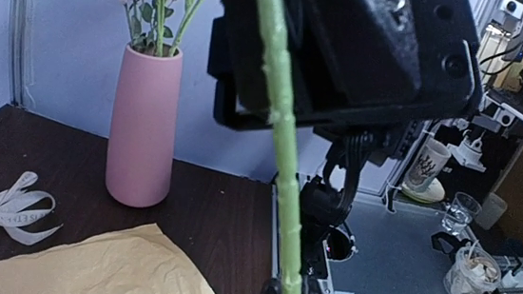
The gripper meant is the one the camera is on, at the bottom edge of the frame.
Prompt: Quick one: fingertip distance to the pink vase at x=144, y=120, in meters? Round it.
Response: 0.41 m

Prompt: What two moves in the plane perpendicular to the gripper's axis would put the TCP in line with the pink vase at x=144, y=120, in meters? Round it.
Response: left by 0.22 m, then down by 0.08 m

